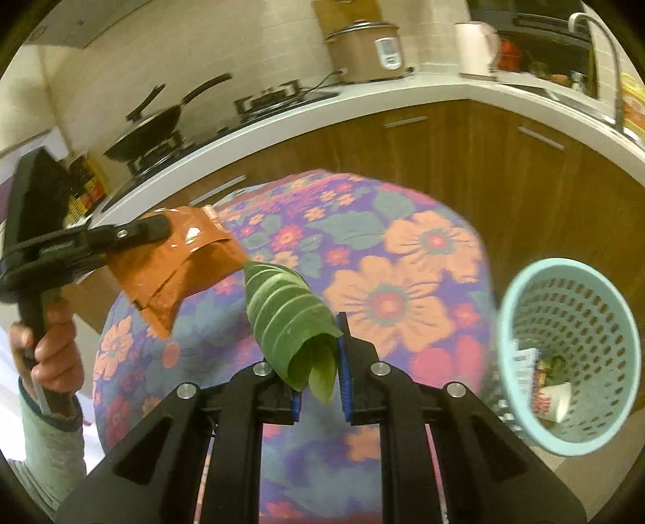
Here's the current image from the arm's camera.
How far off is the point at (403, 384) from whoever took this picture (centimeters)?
6.9 centimeters

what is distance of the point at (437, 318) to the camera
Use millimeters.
190 millimeters

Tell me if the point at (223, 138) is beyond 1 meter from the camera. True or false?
false

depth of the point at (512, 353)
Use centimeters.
18.4 centimeters

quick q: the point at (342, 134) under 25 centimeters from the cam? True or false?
false

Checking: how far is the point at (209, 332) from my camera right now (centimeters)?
25.2 centimeters

